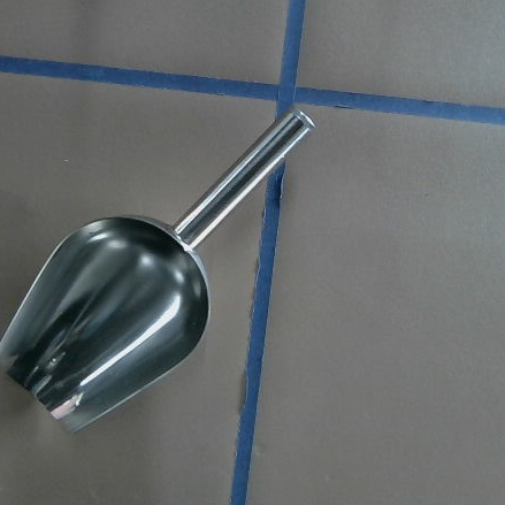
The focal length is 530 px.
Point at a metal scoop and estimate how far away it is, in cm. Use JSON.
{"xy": [114, 310], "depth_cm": 31.3}
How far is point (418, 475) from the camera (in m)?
0.35
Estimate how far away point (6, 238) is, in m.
0.34
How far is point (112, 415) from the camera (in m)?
0.35
